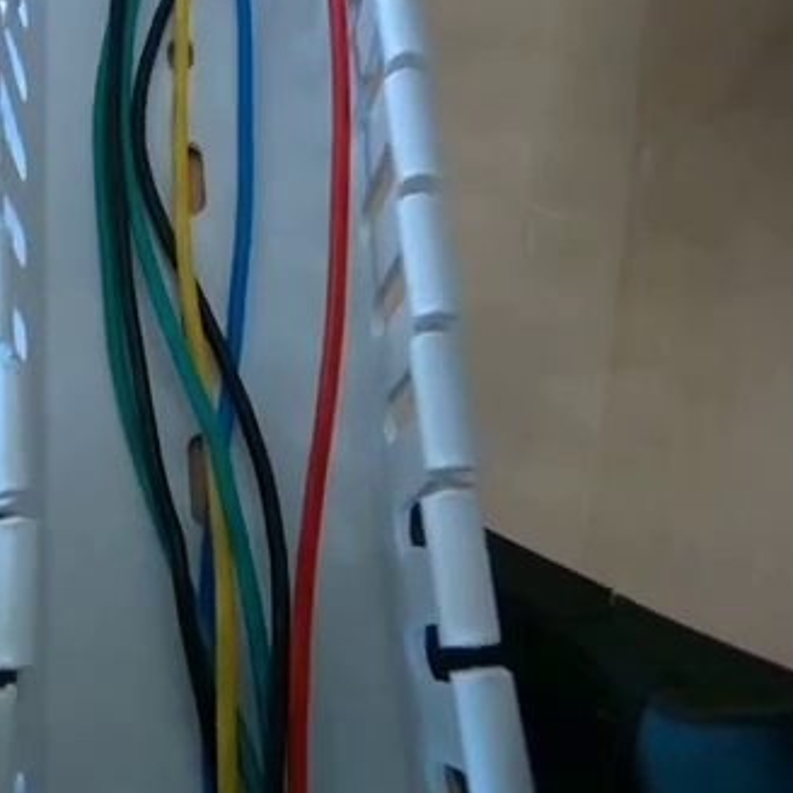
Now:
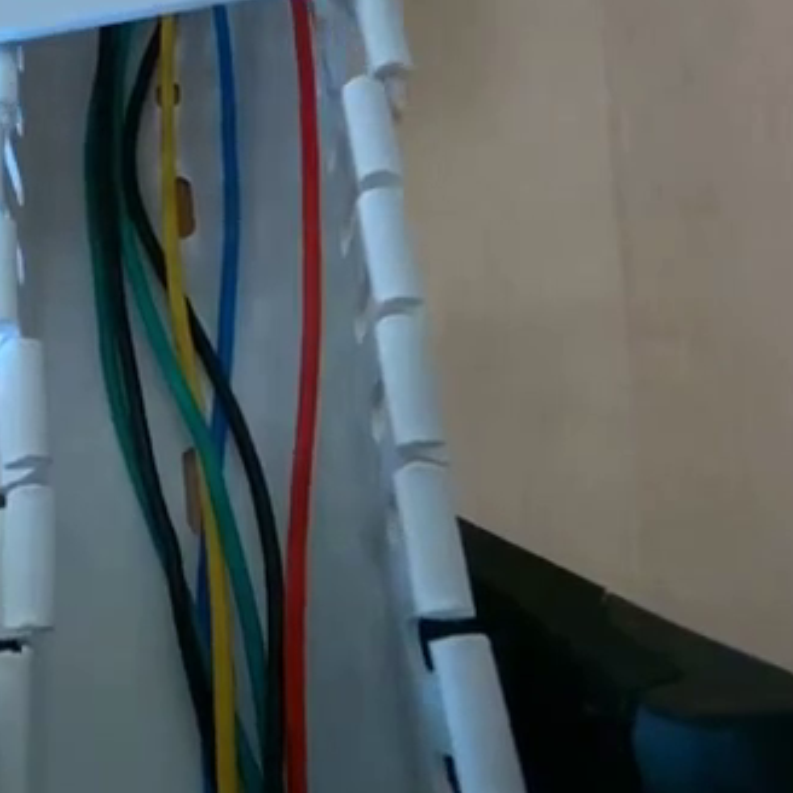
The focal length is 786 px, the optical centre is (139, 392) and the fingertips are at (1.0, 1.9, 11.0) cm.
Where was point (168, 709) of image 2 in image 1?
[168, 708]
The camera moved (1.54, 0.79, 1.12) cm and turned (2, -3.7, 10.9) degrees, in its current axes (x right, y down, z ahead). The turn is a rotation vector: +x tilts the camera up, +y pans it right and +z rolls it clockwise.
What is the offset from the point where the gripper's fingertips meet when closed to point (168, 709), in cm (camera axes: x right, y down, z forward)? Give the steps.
In image 1: (168, 708)
Lens distortion: small
With the camera's turn undone = (168, 708) rotated by (-2, 3.7, -10.9) degrees = (283, 726)
Parallax in x = 283 - 168 = 115 px
Pixels from centre = 283 - 139 = 144 px
Depth = (focal length * move right - pixels from centre * move ahead) / parallax = (786 * 1.54 - 144 * 1.12) / 115 = (1210.44 - 161.28) / 115 = 1049.16 / 115 = 9.1 cm
Right of the camera = (x - centre x) * depth / focal length = (168 - 139) * 9.1 / 786 = 0.3 cm
Down from the camera = (y - centre y) * depth / focal length = (709 - 392) * 9.1 / 786 = 3.7 cm
Offset = (right, down, depth) - fingertips = (0.3, 3.7, 9.1) - (1.0, 1.9, 11.0) = (-0.7, 1.8, -1.9) cm
Between the fingers? maybe
